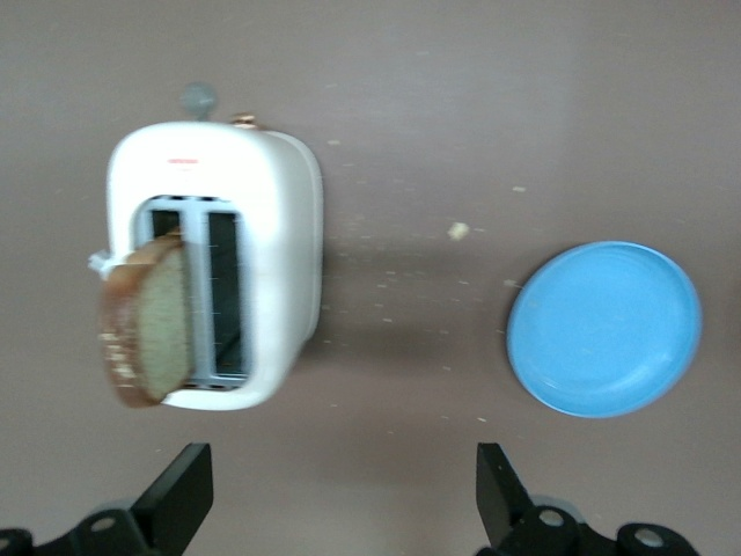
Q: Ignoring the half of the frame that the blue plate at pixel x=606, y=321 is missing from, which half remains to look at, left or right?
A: right
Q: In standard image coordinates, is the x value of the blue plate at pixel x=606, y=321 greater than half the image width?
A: yes
